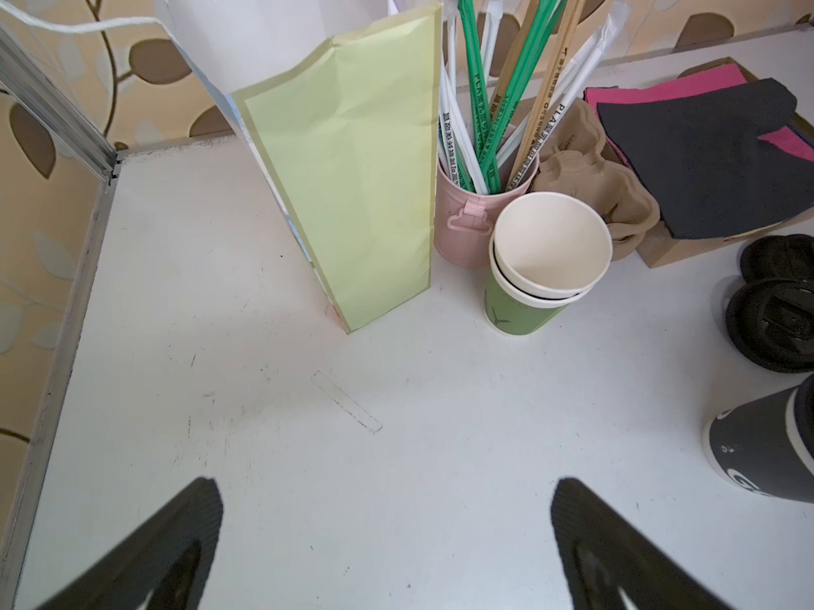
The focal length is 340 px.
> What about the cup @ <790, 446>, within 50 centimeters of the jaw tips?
Yes
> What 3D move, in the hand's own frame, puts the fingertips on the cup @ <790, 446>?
Right: 27.9 centimeters, then down: 9.8 centimeters, then forward: 10.4 centimeters
